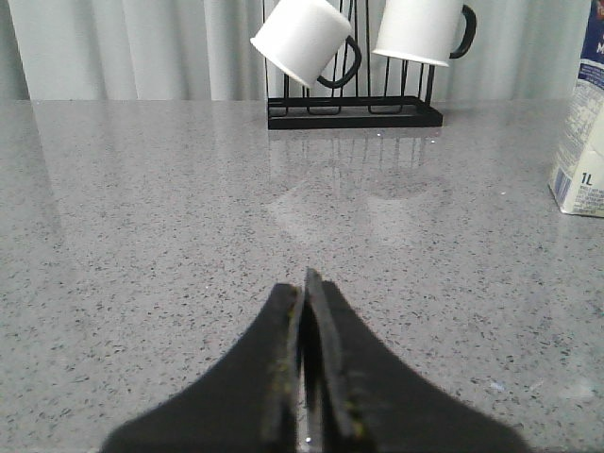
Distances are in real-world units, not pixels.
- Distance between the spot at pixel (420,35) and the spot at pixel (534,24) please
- Approximately 13.2in
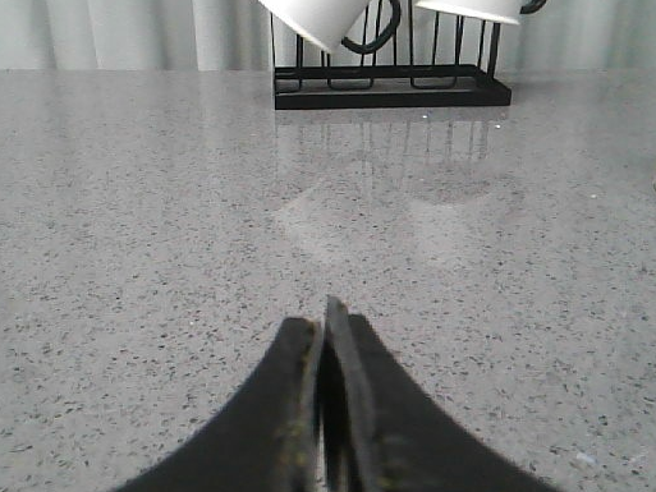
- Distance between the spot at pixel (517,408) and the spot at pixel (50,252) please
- Approximately 9.5in
